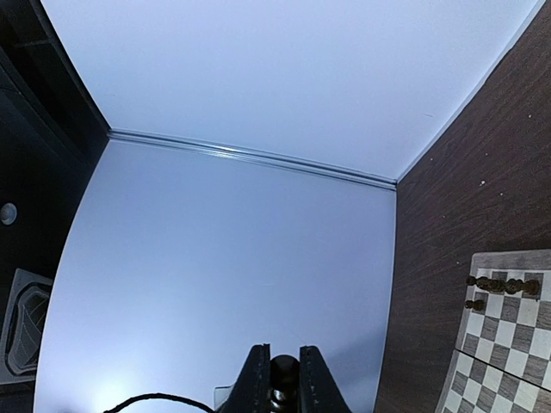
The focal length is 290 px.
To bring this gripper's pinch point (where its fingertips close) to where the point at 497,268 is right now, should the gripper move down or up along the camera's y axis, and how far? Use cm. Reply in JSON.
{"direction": "down", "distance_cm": 2.9}

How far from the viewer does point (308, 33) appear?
464 mm

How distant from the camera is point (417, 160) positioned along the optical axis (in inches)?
26.76

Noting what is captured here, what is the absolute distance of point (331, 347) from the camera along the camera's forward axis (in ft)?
2.192

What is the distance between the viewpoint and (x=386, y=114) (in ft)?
1.985

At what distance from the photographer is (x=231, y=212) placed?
79.3 centimetres

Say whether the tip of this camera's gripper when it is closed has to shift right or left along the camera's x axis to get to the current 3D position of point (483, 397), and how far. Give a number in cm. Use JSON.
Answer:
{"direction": "right", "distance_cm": 24.9}

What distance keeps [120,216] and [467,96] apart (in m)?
0.916

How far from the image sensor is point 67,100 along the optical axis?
2.140 metres

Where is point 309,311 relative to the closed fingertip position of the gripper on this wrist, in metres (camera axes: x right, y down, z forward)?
(0.073, 0.216, 0.611)

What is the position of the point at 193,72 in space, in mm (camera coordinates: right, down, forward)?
(-196, -297, 597)

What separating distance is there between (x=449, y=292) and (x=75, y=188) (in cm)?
307.4

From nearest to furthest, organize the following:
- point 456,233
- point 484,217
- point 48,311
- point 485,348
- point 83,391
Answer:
point 485,348
point 484,217
point 456,233
point 83,391
point 48,311

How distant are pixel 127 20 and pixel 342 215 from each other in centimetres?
73.0

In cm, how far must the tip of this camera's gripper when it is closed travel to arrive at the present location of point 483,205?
44.1

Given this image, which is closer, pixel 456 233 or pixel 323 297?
pixel 456 233

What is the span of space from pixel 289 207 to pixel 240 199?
0.455 ft

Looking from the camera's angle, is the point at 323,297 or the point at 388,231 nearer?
the point at 323,297

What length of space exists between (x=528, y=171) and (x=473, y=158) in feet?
0.477

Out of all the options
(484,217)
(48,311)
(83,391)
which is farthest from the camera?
(48,311)

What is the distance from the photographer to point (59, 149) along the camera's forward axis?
202.7 centimetres

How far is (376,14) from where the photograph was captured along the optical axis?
394mm

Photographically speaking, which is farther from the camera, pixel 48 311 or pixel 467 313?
pixel 48 311

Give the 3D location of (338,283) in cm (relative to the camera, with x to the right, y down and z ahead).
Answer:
(15.4, 20.7, 73.5)

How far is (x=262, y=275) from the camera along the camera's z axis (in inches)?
28.83

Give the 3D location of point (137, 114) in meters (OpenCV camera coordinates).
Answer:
(-0.423, -0.267, 0.769)

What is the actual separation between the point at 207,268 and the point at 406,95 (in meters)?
0.627
